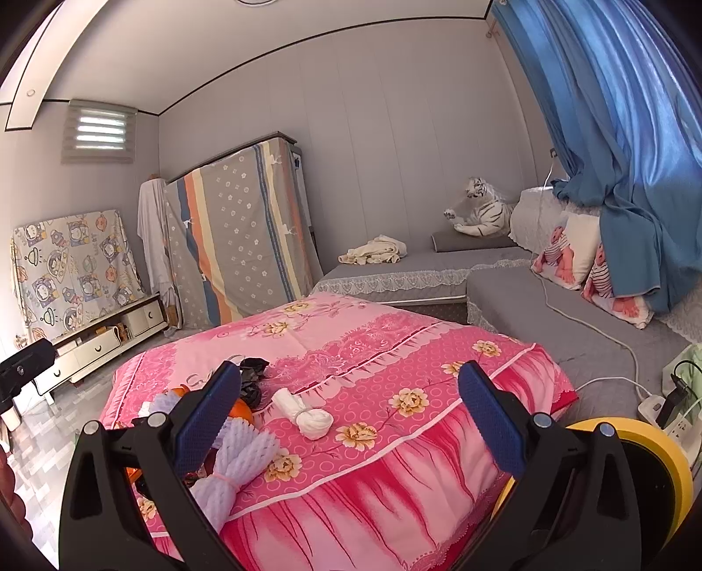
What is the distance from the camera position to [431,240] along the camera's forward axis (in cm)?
233.6

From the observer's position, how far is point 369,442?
24.3 cm

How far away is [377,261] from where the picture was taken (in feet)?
6.510

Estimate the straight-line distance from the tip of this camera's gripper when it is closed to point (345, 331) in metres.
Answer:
0.440

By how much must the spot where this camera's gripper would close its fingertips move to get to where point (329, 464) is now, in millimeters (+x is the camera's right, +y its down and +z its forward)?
(-22, 141, 95)

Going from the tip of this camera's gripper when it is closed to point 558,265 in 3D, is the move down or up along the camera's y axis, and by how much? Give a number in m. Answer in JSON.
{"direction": "up", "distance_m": 0.125}

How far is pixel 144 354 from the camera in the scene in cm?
58.9

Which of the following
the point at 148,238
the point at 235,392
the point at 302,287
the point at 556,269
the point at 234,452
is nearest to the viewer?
the point at 235,392

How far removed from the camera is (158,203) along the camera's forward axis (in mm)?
2395

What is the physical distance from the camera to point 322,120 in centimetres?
226.1

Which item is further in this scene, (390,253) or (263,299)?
(263,299)

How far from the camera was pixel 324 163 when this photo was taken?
2373 millimetres

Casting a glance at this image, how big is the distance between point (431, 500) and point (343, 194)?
247.1 cm

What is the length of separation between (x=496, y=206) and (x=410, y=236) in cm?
81.8

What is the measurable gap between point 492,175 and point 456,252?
0.897 metres

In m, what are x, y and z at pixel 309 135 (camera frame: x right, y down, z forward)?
(-0.412, -1.464, 2.326)

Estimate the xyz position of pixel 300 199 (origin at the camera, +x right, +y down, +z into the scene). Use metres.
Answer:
(-0.431, -0.736, 2.197)

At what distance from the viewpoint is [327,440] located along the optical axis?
0.263 meters

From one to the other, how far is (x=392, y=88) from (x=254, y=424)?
2746mm

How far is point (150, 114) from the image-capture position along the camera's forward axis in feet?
7.931

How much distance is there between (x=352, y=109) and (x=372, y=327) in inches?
94.57

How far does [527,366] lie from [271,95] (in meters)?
3.105

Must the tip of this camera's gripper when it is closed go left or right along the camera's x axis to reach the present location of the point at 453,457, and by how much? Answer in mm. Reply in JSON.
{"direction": "right", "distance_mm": 103}

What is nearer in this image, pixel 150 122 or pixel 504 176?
pixel 504 176

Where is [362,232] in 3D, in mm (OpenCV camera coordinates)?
(101, -493, 2464)

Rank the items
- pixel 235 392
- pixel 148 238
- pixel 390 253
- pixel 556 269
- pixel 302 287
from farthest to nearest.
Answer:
pixel 148 238, pixel 302 287, pixel 390 253, pixel 556 269, pixel 235 392
